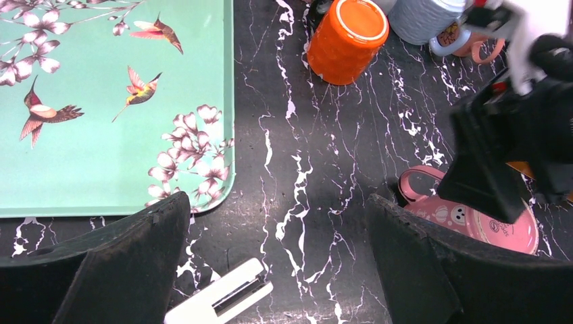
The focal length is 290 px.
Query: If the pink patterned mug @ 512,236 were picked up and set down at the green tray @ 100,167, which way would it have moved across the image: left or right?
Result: left
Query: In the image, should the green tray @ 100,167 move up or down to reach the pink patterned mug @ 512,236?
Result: down
